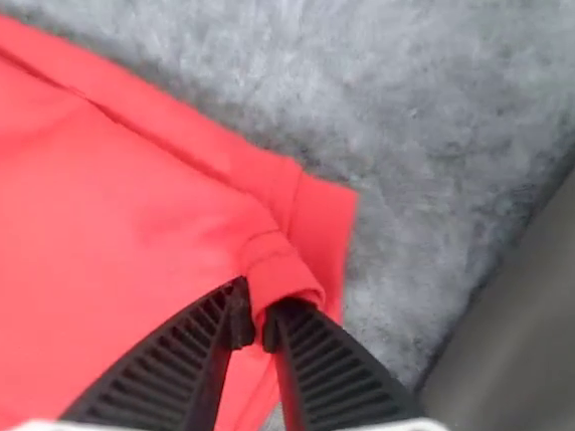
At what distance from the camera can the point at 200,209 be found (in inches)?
5.69

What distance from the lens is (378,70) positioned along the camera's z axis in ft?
0.485

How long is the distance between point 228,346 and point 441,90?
4.14 inches

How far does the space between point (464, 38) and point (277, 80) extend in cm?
6.2

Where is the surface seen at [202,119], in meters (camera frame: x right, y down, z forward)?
(-0.027, -0.030, 0.142)

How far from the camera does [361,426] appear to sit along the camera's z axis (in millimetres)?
80

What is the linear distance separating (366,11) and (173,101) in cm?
6.7

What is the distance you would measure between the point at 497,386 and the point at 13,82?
0.579 feet

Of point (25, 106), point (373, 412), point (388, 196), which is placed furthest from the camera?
point (388, 196)

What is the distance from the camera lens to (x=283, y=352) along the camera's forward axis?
0.103 metres

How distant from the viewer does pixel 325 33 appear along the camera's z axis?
0.145 meters

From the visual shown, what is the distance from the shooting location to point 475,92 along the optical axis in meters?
0.151

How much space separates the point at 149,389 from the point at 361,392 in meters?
0.041

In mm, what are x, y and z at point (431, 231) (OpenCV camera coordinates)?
(51, 6, 159)

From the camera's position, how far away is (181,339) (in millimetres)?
104

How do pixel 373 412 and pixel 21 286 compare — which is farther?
pixel 21 286

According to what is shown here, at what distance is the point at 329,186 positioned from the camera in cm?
14.6

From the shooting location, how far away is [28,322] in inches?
5.93

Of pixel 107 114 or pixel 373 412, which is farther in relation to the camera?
pixel 107 114

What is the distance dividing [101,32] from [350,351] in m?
0.121

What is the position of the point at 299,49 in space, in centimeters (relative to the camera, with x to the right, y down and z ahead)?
(0.4, -5.3, 14.6)

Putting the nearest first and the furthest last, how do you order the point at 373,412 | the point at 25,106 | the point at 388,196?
the point at 373,412 → the point at 25,106 → the point at 388,196
